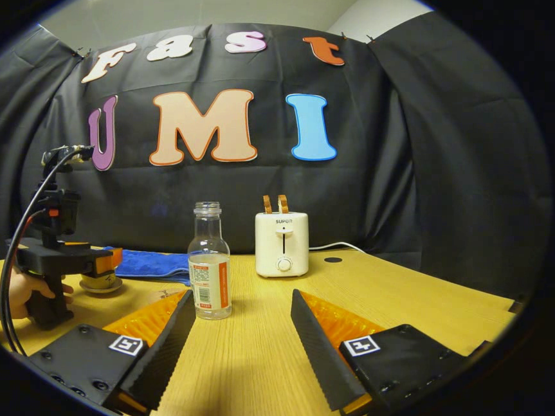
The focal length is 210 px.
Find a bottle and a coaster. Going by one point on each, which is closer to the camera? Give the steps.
Bottle: at (208, 252), depth ≈ 27.4 cm
Coaster: at (119, 282), depth ≈ 33.4 cm
Comparison: 27.4 < 33.4
Closer: bottle
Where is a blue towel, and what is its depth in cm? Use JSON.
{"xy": [145, 265], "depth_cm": 44.8}
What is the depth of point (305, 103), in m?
0.668
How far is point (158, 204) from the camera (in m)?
0.674
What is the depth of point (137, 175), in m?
0.664
